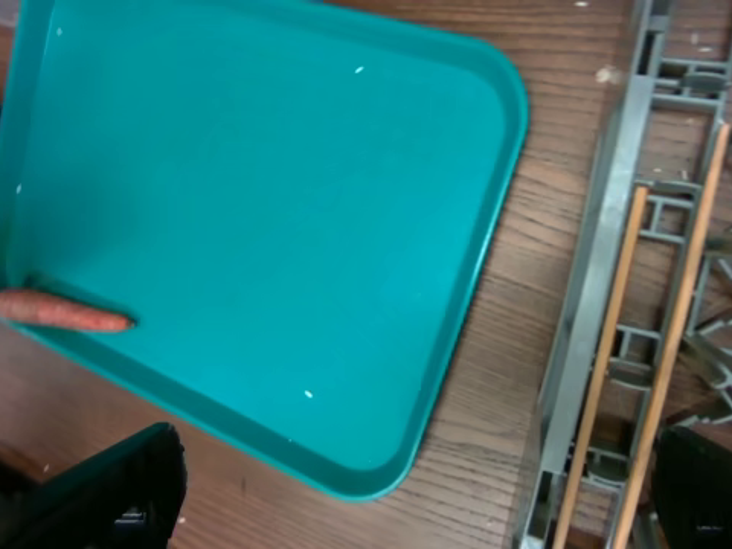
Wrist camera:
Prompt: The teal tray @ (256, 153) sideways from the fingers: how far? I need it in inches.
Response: Left by 4.5 in

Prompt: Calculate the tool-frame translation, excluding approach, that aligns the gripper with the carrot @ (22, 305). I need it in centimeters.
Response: Left by 31.7 cm, then down by 11.5 cm

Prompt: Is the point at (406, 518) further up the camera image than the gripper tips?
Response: No

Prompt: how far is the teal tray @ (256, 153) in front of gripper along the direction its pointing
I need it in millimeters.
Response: Approx. 280 mm

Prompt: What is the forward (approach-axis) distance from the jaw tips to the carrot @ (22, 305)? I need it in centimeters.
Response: Approx. 27.1 cm

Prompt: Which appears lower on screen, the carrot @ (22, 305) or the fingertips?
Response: The fingertips

